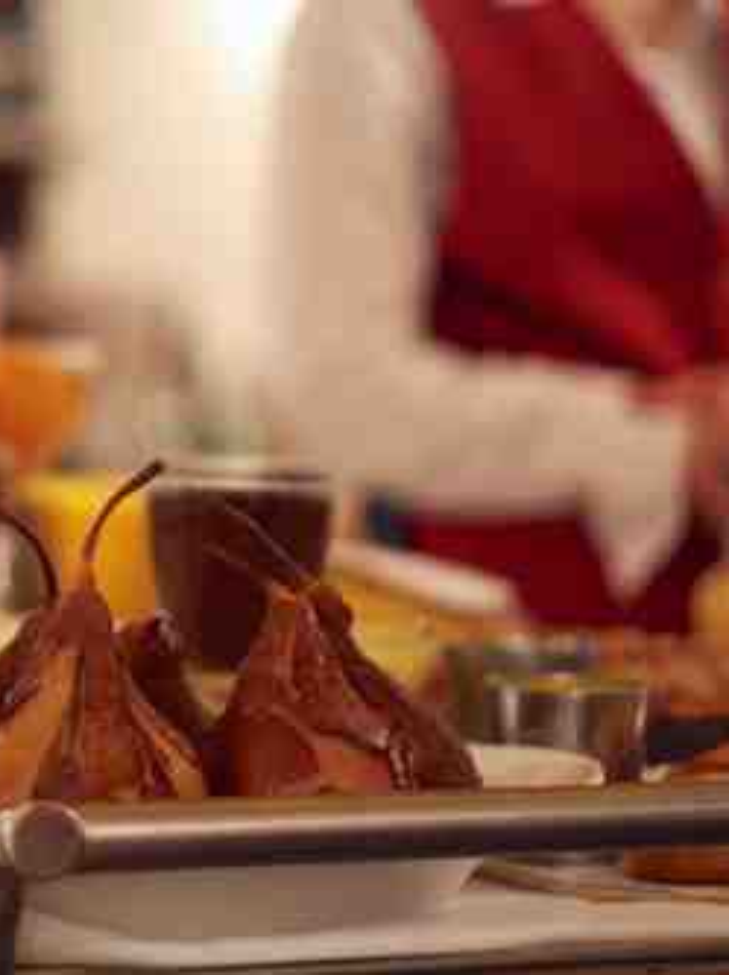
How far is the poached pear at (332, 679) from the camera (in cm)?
122.3
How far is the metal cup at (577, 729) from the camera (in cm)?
139.1
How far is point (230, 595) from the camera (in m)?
1.562
